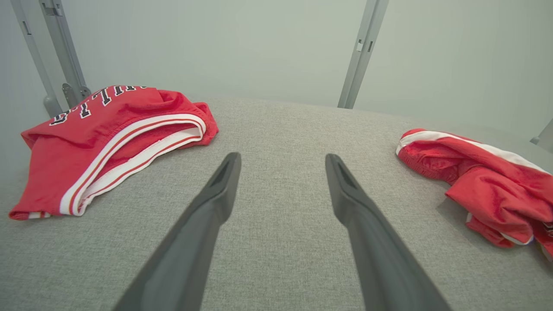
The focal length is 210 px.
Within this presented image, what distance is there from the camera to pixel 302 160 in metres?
0.306

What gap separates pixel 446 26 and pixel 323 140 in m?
0.743

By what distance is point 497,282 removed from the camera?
199 millimetres

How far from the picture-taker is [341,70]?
775mm

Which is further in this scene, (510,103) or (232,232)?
(510,103)

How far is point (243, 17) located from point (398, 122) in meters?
0.568

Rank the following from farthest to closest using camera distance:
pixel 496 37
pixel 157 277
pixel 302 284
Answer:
1. pixel 496 37
2. pixel 302 284
3. pixel 157 277

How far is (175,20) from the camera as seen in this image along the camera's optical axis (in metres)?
0.672

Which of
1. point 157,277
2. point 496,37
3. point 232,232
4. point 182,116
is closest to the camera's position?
point 157,277

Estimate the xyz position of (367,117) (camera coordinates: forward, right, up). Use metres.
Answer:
(0.476, 0.207, 0.070)

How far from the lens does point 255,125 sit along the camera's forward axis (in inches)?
14.70

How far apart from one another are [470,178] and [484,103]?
92.9 cm

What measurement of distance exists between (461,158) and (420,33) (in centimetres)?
66.0

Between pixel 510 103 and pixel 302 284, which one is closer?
pixel 302 284

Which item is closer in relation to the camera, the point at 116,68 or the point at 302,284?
the point at 302,284

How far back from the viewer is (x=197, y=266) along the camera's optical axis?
6.2 centimetres

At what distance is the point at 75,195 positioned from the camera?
203 millimetres

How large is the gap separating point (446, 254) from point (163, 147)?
0.354 meters

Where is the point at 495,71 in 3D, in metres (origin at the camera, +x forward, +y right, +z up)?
(0.789, 0.872, 0.304)

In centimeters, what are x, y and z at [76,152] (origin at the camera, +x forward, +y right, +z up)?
(24.6, -24.2, -0.5)

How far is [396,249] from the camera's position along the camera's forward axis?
60 millimetres

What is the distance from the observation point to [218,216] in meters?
0.080

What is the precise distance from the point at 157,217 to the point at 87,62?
33.80 inches
